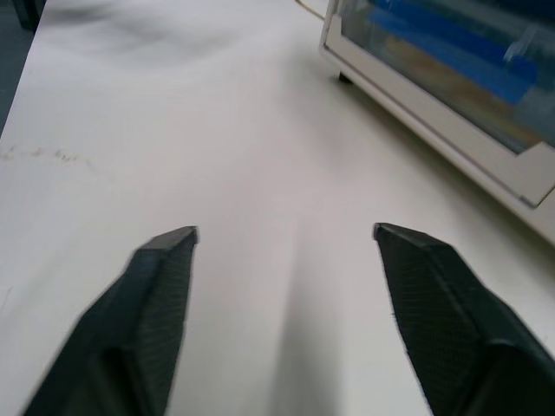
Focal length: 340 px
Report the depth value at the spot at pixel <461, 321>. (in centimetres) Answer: Around 6.0 cm.
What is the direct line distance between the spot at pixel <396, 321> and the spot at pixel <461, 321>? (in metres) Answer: Around 0.028 m.
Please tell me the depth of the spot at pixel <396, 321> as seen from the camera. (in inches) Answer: Around 3.4 in.
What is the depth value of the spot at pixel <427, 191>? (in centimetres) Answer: Around 23.8 cm.
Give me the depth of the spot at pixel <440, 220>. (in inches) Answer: Around 8.5 in.
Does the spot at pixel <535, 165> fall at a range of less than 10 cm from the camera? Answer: No.
